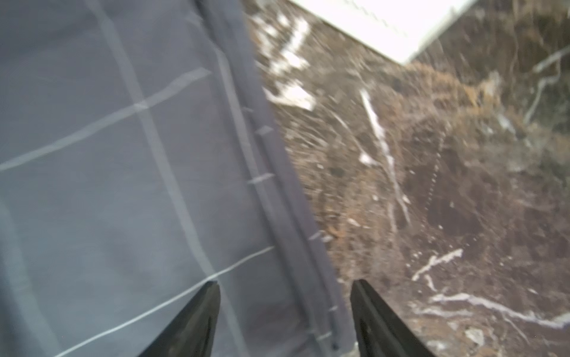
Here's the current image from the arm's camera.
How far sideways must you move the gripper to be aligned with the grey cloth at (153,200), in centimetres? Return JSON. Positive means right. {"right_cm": -8.0}
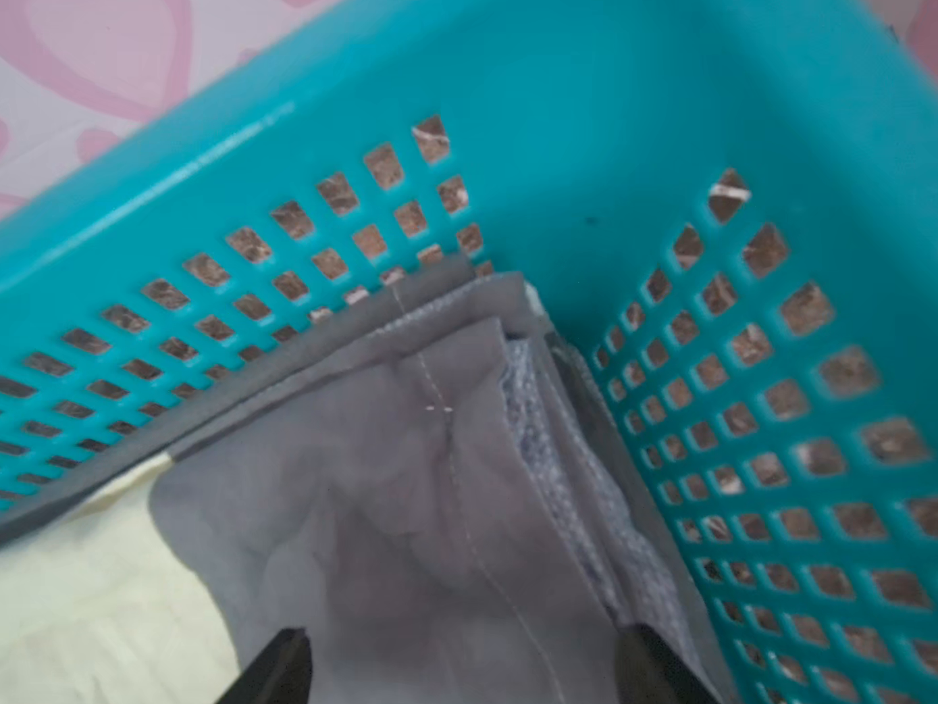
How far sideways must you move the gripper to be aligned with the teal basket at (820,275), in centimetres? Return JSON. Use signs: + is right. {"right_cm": 5.1}
